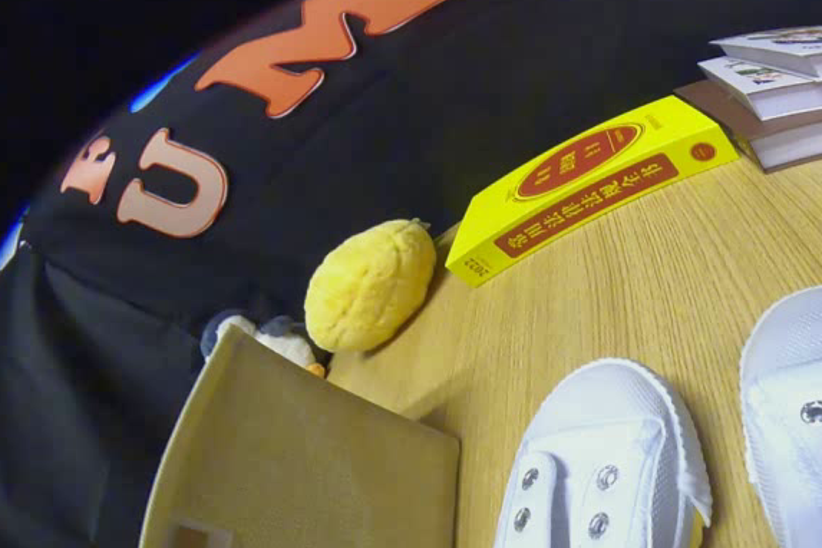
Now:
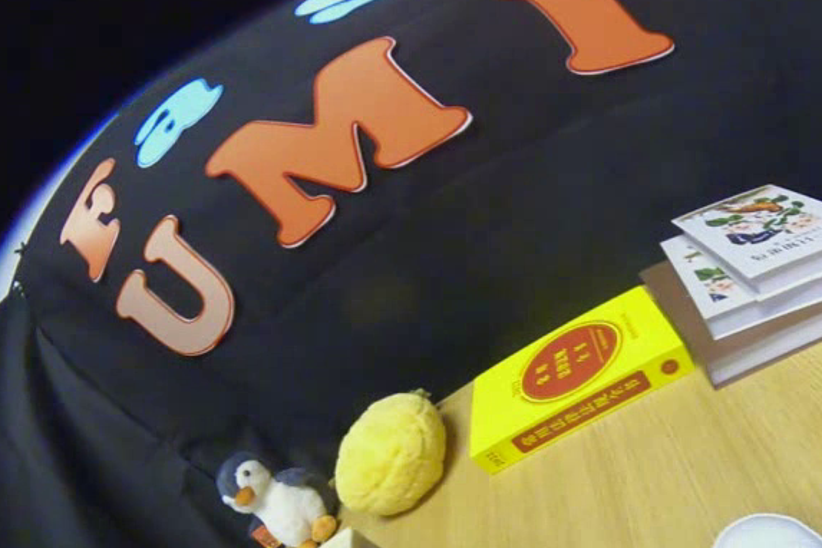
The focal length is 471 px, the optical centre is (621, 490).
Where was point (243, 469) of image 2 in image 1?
[222, 327]
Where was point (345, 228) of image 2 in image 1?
[335, 90]
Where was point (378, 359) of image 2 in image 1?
[373, 201]
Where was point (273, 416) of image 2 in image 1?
[274, 276]
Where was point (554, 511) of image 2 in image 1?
[535, 319]
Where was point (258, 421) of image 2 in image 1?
[264, 283]
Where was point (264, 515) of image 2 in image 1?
hidden
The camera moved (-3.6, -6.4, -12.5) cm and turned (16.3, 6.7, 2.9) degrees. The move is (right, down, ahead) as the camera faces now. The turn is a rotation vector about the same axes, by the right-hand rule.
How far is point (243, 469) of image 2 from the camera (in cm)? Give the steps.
Match in image 1: (222, 327)
Lens distortion: too large to triangulate
Depth by eye ≈ 52.1 cm
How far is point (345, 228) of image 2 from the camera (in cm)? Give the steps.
Match in image 1: (335, 90)
Lens distortion: too large to triangulate
Depth by eye ≈ 50.4 cm
